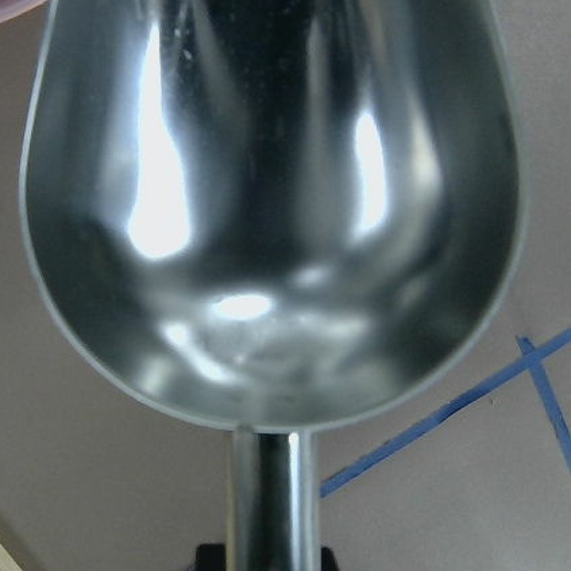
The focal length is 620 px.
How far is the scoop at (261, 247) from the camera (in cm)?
15.8
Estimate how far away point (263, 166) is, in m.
0.155
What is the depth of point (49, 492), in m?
0.356
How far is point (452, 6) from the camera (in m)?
0.163
